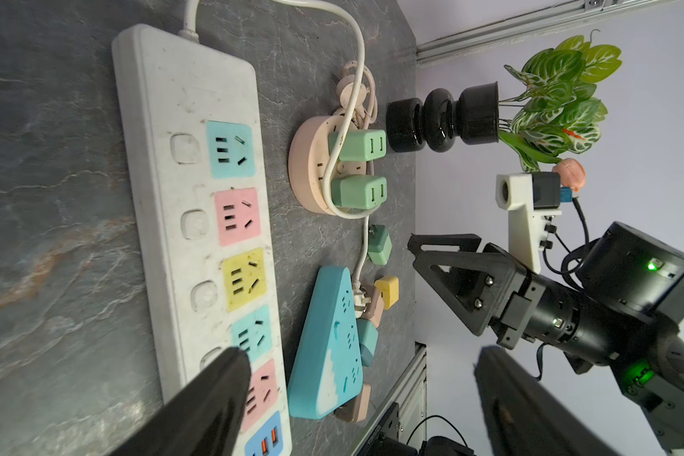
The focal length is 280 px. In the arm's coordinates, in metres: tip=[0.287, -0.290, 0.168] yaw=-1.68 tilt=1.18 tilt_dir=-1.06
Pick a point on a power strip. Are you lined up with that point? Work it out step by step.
Power strip: at (186, 87)
Spot straight below the gripper: (131, 309)
Error right in the picture ≈ 0.005 m
Error up in the picture ≈ 0.118 m
Picture right, in the arm's axes = (cos(yaw), sin(yaw)) = (cos(-1.68), sin(-1.68)) = (-0.109, -0.994)
Picture up, in the arm's axes = (-sin(yaw), cos(yaw)) = (0.994, -0.109)
Move = error right * picture right + error up * picture up = 0.005 * (-0.109, -0.994) + 0.118 * (0.994, -0.109) = (0.117, -0.018) m
Goal = tip + move = (0.287, -0.290) + (0.117, -0.018) = (0.404, -0.308) m
Distance to move = sqrt(0.117^2 + (-0.018)^2) = 0.118 m
Lined up (within 0.02 m)? 0.118 >= 0.02, so no
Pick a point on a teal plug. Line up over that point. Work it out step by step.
Teal plug: at (380, 245)
Spot straight below the gripper: (131, 309)
Error right in the picture ≈ 0.296 m
Error up in the picture ≈ 0.022 m
Picture right, in the arm's axes = (cos(yaw), sin(yaw)) = (cos(-1.68), sin(-1.68)) = (-0.109, -0.994)
Picture up, in the arm's axes = (-sin(yaw), cos(yaw)) = (0.994, -0.109)
Move = error right * picture right + error up * picture up = 0.296 * (-0.109, -0.994) + 0.022 * (0.994, -0.109) = (-0.010, -0.297) m
Goal = tip + move = (0.287, -0.290) + (-0.010, -0.297) = (0.277, -0.587) m
Distance to move = sqrt((-0.010)^2 + (-0.297)^2) = 0.297 m
Lined up to begin with (within 0.02 m)? 0.297 >= 0.02, so no
